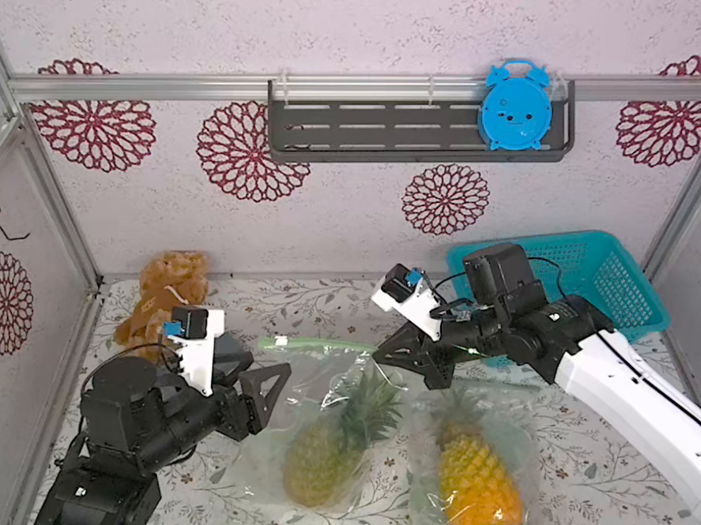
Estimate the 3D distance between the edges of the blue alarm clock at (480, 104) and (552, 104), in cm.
10.8
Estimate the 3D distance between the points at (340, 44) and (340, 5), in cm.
5.8
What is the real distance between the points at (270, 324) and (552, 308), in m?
0.680
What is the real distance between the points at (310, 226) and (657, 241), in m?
0.713
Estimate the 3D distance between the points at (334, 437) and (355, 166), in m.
0.528
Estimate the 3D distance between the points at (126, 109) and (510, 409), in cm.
83.6
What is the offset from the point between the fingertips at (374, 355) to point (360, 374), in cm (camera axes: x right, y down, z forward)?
-1.8, 2.4, -1.0
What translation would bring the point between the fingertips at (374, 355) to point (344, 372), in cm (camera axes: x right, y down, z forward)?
-3.8, 2.0, -1.4
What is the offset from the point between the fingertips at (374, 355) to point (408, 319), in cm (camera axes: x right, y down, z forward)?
3.5, -4.5, -8.8
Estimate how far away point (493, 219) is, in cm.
118.6
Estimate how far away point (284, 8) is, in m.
0.873
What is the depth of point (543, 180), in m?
1.113
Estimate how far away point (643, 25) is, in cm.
89.4
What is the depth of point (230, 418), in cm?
61.3
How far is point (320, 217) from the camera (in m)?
1.173
